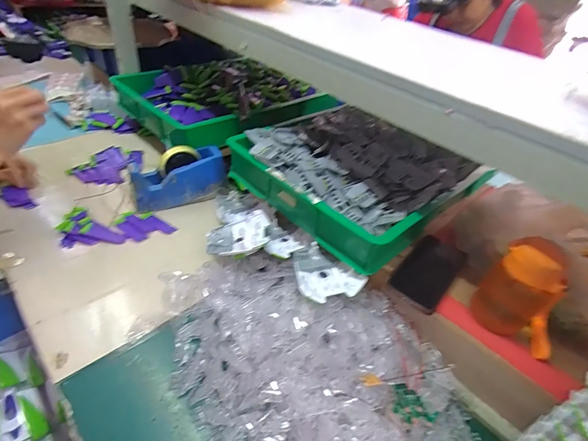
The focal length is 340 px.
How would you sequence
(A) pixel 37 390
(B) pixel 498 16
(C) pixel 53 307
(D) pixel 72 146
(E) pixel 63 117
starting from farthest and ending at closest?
(B) pixel 498 16
(E) pixel 63 117
(D) pixel 72 146
(A) pixel 37 390
(C) pixel 53 307

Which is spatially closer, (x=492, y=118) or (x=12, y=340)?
(x=492, y=118)

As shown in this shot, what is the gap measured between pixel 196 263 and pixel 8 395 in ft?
1.25

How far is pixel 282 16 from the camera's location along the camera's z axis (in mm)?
709

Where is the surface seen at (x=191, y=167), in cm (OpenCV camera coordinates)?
(-21.5, -11.1, 71.5)

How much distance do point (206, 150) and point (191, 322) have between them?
38.8 cm

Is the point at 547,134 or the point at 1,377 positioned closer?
the point at 547,134

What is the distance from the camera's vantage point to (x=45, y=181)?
76.2cm

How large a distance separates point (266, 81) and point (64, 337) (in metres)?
0.79

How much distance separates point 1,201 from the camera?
2.268 ft

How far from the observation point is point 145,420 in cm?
42.5

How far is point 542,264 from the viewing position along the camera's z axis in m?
0.40

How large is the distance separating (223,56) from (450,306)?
38.61 inches

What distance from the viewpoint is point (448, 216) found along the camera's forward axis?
26.82 inches

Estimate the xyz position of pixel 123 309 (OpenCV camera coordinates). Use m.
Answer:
(-0.270, 0.142, 0.541)

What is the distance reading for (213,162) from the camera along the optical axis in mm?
740

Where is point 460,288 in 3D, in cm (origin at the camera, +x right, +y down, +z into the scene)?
(26.3, 10.7, 53.8)

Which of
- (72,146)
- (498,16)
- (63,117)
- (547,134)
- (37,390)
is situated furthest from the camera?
(498,16)

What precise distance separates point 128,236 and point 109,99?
57.5cm

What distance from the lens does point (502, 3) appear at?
106.2 cm

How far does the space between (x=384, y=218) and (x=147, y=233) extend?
452mm

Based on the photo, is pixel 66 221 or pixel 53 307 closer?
pixel 53 307

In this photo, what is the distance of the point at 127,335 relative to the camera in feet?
1.66
